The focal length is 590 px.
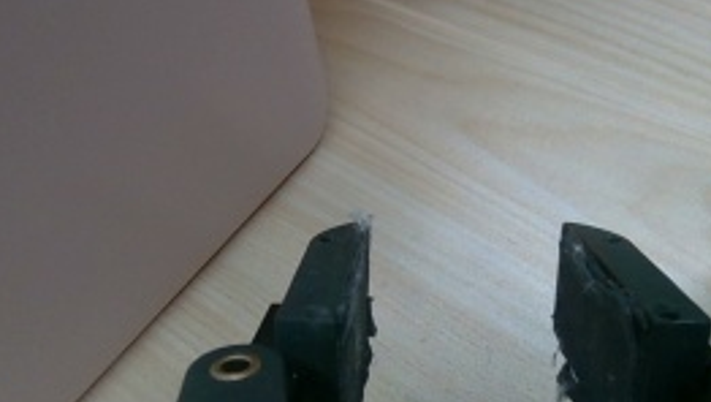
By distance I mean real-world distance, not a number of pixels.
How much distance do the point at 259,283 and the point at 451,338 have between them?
5.6 centimetres

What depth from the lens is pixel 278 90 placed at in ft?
0.538

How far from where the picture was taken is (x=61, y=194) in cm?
12.3

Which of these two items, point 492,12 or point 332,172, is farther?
point 492,12

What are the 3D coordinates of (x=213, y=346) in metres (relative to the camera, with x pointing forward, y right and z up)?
(0.160, -0.038, -0.039)

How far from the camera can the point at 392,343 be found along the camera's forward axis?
0.152 m

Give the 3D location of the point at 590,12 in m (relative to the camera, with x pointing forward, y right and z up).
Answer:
(0.209, 0.085, 0.068)

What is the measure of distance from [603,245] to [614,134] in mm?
105

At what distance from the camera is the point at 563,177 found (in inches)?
6.77

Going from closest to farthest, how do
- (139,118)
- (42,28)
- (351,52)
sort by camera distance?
(42,28) < (139,118) < (351,52)

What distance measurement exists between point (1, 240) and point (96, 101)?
31 mm

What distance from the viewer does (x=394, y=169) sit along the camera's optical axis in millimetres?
183

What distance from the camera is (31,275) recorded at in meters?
0.126

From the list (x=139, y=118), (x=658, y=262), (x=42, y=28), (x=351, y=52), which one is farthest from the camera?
(x=351, y=52)

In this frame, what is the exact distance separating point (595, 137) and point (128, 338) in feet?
0.480

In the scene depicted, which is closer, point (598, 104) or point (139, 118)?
point (139, 118)

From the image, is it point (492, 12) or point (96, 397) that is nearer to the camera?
point (96, 397)

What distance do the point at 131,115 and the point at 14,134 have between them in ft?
0.079

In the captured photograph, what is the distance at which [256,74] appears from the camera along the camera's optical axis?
15.4 cm

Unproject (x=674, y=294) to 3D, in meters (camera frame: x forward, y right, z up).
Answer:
(0.072, 0.041, -0.012)

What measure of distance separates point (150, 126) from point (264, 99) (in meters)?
0.035

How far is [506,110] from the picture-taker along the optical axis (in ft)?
0.622

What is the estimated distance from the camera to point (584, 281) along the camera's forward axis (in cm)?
8.4
